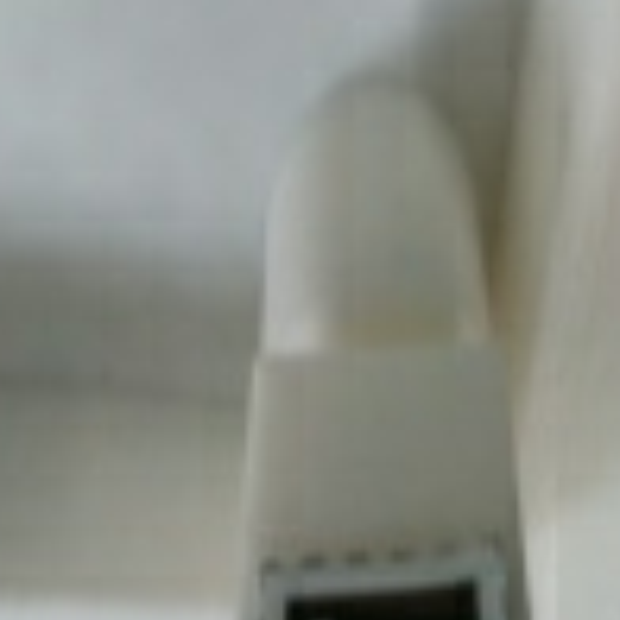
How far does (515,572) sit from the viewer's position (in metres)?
0.10

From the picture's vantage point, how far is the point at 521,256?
14.1 cm

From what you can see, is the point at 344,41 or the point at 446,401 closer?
the point at 446,401

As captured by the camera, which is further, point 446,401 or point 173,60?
point 173,60

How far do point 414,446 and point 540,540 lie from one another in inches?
1.61

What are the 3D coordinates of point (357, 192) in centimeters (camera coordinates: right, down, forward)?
(0.6, -0.9, 13.6)

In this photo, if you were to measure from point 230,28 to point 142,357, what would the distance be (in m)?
0.04

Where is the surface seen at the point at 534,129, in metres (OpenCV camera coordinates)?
(0.031, -0.014, 0.137)

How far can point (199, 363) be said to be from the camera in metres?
0.16

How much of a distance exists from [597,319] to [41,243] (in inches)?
3.24

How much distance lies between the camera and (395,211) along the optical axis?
13.5cm

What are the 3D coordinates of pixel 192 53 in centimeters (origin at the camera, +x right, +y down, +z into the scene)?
(-1.6, -2.0, 14.4)

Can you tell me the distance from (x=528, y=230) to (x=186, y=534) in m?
0.06

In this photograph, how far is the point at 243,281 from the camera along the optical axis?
0.16 meters

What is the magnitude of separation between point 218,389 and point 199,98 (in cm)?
3.1

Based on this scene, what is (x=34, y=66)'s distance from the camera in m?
0.14

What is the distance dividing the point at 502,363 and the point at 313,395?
0.02 m

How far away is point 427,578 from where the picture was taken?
10.3cm

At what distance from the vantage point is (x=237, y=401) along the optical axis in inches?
6.55

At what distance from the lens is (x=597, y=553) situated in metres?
0.14

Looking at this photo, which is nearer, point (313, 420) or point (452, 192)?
point (313, 420)
